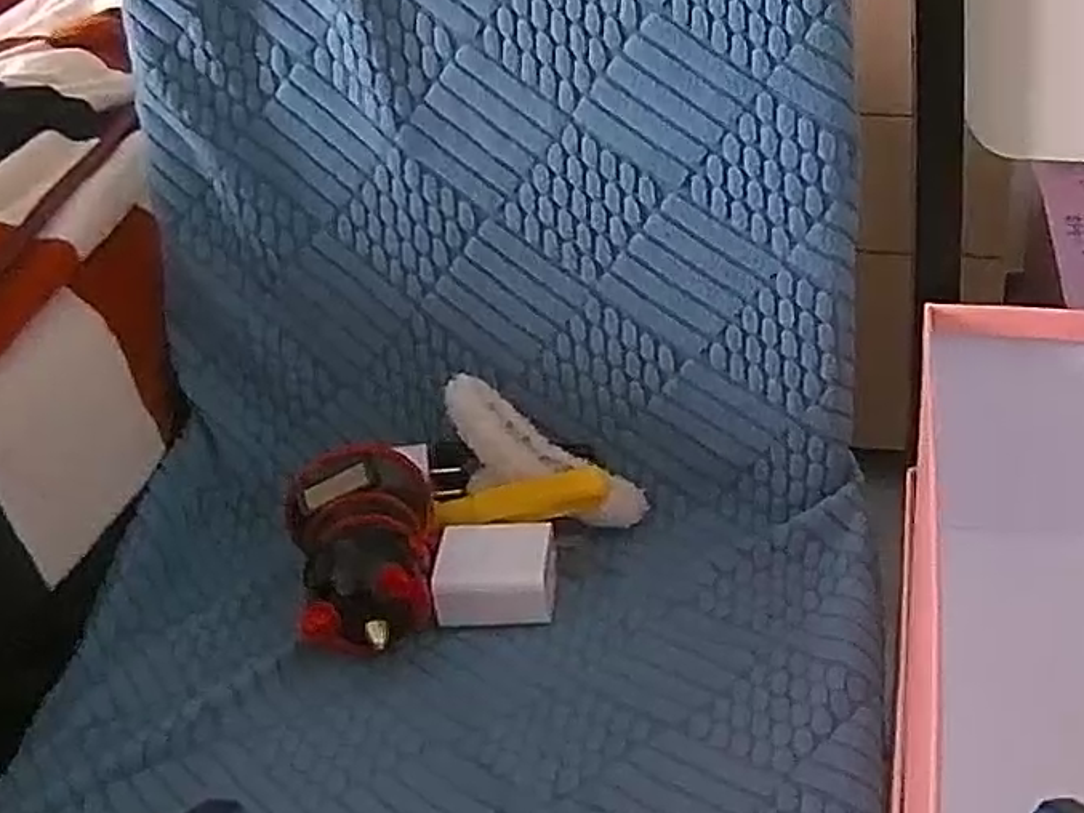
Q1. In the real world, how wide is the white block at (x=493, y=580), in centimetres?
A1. ~5.7 centimetres.

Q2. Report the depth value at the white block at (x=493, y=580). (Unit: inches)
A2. ~20.9 inches.

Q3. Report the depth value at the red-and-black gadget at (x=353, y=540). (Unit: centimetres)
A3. ~52.2 centimetres.

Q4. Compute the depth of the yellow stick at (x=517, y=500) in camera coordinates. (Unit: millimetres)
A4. ~564 millimetres.

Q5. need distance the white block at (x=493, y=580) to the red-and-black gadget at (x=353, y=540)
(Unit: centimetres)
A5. ~6.7 centimetres.

